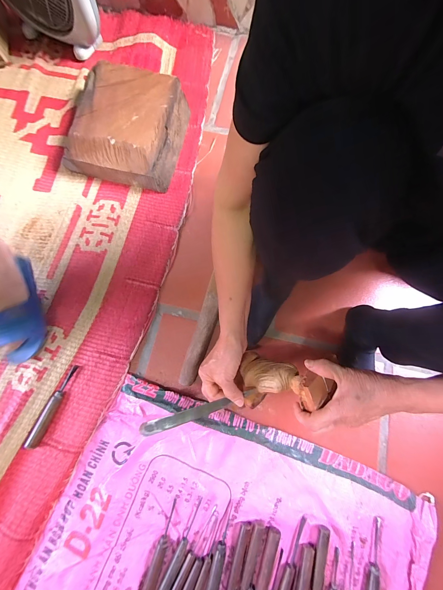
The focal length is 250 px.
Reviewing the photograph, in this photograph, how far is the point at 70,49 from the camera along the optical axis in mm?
740

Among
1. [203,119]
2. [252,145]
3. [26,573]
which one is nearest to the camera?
[252,145]

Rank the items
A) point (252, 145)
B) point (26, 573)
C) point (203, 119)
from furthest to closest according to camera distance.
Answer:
1. point (203, 119)
2. point (26, 573)
3. point (252, 145)

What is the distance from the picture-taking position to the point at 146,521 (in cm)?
45.4

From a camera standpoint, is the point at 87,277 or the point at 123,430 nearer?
the point at 123,430

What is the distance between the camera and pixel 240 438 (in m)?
0.49

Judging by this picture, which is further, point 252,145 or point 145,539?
point 145,539

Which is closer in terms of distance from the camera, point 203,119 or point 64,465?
point 64,465

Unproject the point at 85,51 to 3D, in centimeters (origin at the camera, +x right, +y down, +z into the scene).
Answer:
(-38.9, -70.0, 71.3)

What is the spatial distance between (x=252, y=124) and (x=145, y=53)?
0.81 metres

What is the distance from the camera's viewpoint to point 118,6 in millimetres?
754

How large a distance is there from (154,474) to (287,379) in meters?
0.32

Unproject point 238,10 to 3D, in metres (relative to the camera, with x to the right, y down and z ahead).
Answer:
(0.049, -0.818, 0.715)

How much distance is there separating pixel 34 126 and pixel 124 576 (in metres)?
1.03

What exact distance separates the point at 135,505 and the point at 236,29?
1.25 m

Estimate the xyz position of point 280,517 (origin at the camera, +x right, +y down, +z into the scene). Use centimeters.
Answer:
(10.9, 40.8, 45.5)

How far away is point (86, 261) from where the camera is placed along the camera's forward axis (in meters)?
0.59

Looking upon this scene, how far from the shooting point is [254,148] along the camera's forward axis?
8.48 inches

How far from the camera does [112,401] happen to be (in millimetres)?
507

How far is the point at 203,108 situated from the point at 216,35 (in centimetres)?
27.0

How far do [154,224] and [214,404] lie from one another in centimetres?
43.7

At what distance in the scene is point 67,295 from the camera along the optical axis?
0.57m

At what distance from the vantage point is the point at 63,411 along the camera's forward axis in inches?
19.83
